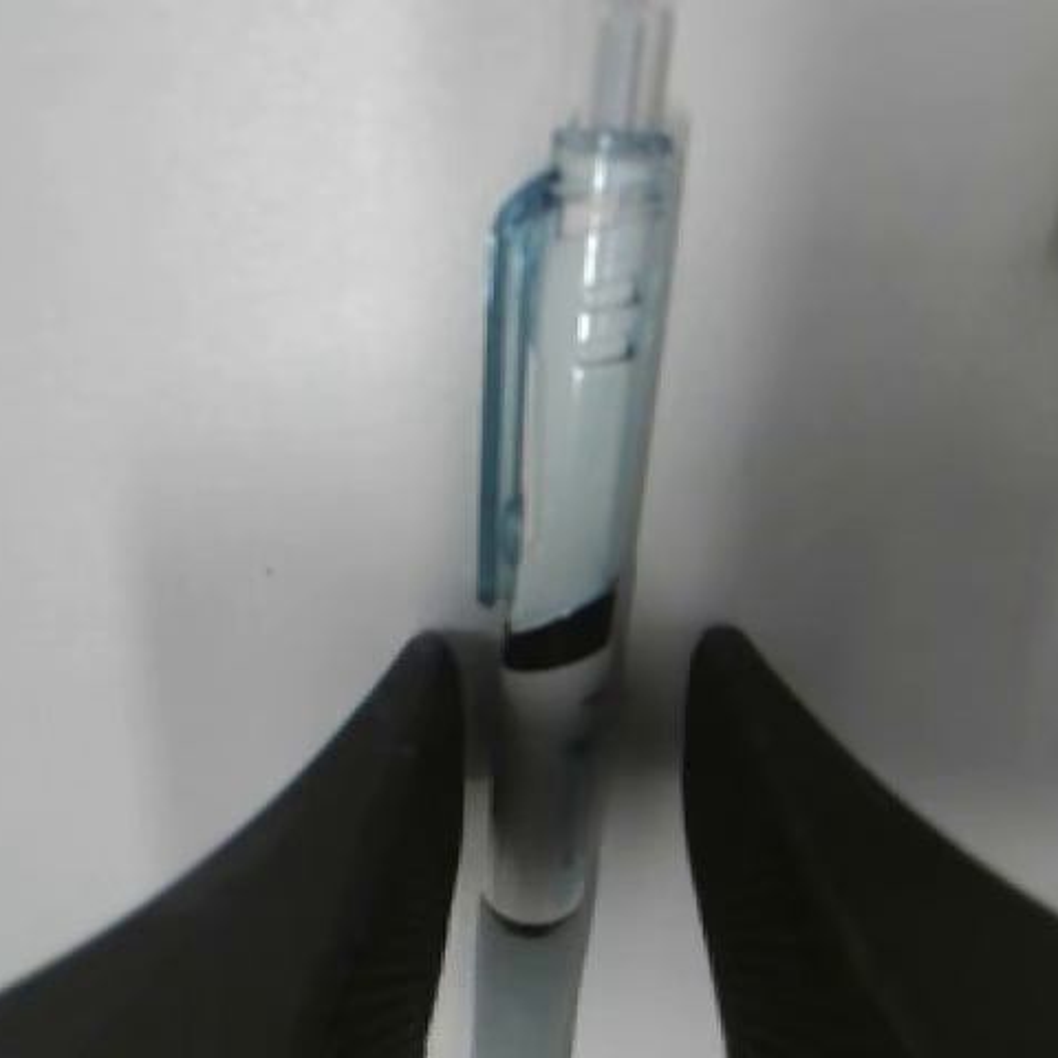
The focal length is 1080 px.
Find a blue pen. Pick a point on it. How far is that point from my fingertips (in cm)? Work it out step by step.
Where the fingertips would meet: pixel (578, 715), depth ≈ 12.1 cm
Blue pen: pixel (580, 241), depth ≈ 8.9 cm
Forward = object depth - fingertip depth = 8.9 - 12.1 = -3.2 cm
Right of the fingertips ≈ 0.1 cm
Down from the fingertips ≈ -4.6 cm
Straight-line distance = sqrt(forward^2 + right^2 + down^2) = sqrt((-3.2)^2 + 0.1^2 + (-4.6)^2) = 5.6 cm
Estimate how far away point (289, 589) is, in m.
0.110
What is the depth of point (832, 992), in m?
0.064
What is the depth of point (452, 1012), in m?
0.132
